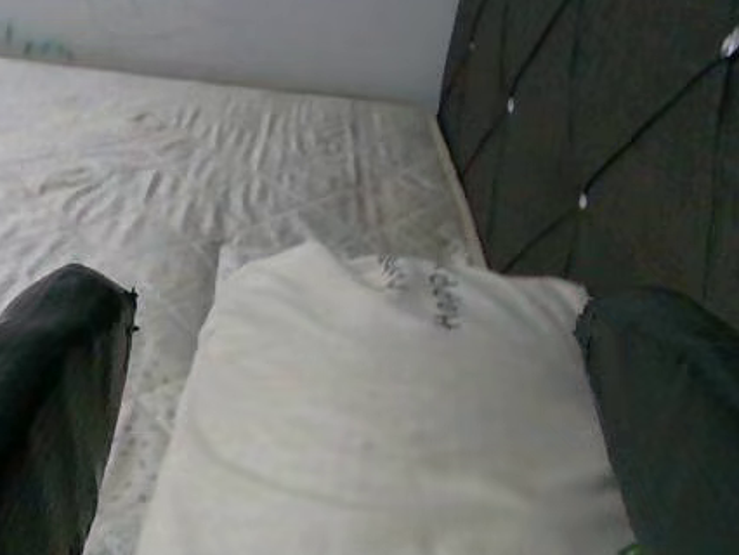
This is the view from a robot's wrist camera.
[request] If you measured from the camera, would pixel x=628, y=401 or pixel x=653, y=274 be closer? Answer in a sentence.
[reply] It's pixel x=628, y=401.
[request] What's the z-distance of pixel x=406, y=547 from the camera? Tell me briefly.
[reply] 334 millimetres.
[request] Where along the depth axis is pixel x=177, y=148, counting from the camera? Tell me briefly.
[reply] Roughly 988 millimetres.
[request] Quick sanity check: pixel x=139, y=496 more than 300 millimetres out from the camera?
[reply] Yep
[request] I'd like the distance from the camera to pixel x=23, y=359. Answer in a sentence.
[reply] That's 67 millimetres.
